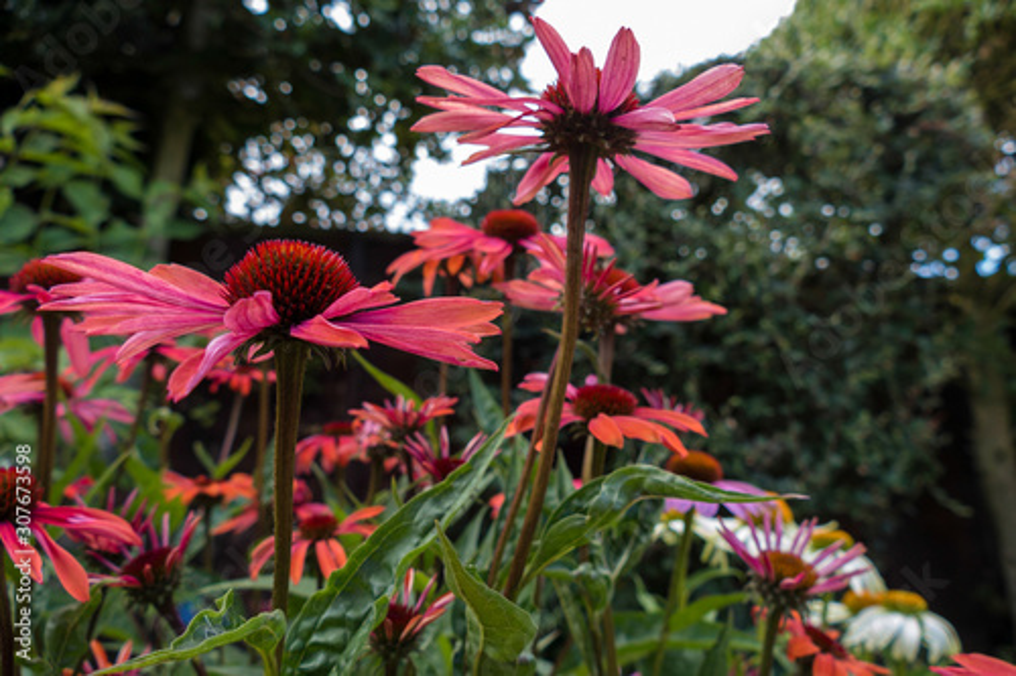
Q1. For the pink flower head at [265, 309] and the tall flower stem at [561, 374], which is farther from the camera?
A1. The tall flower stem

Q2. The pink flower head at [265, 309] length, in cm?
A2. 11 centimetres

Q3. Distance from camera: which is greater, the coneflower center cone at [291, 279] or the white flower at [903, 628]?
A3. The white flower

